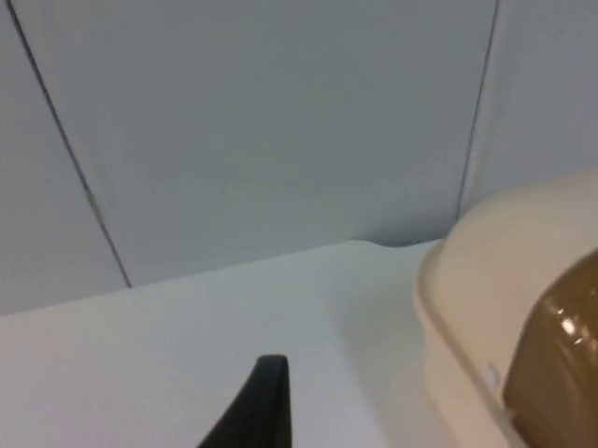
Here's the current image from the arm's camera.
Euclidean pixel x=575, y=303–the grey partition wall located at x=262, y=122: 12.8 inches
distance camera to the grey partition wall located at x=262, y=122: 21.6 inches
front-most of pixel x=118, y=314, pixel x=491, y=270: pixel x=491, y=270
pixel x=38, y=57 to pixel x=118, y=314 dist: 11.4 inches
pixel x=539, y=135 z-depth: 25.4 inches
